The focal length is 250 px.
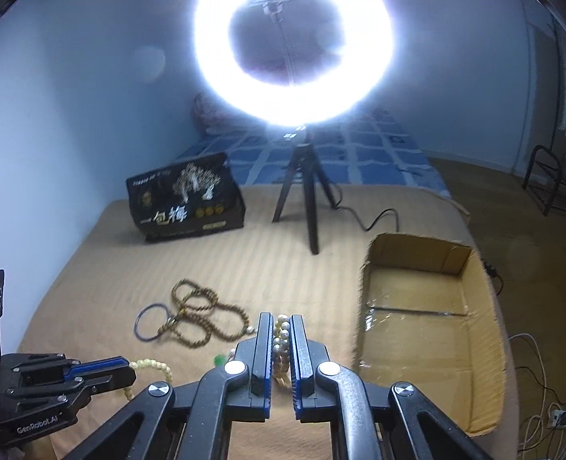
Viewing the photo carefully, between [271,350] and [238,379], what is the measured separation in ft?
0.070

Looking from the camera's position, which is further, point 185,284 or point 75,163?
point 75,163

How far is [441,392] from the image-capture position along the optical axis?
0.628ft

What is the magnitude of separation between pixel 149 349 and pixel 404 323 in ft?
1.194

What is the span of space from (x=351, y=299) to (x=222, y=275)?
210mm

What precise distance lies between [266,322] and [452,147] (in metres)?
1.888

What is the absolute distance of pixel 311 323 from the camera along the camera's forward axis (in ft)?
1.000

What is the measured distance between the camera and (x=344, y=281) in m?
0.354

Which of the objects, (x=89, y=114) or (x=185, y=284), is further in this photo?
(x=89, y=114)

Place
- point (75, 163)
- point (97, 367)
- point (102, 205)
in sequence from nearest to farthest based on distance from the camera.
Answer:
point (97, 367) < point (75, 163) < point (102, 205)

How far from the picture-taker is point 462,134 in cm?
129.4

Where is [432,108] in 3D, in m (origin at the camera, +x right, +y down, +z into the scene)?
(0.988, -0.841, 1.265)

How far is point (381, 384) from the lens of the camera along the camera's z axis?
22.0 cm

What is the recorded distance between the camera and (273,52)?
28.0 centimetres

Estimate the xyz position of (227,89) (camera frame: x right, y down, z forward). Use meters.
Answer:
(-0.078, -0.208, 0.311)

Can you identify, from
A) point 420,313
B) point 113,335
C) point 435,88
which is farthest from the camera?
point 435,88

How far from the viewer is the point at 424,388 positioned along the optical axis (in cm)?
20.2

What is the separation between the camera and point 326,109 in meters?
0.309

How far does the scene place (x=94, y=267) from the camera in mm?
458

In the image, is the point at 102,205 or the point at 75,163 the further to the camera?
the point at 102,205

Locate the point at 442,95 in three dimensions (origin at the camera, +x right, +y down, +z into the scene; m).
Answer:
(1.044, -0.920, 1.186)

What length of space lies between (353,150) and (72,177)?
90.0 centimetres

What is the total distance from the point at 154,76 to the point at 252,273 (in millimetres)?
965
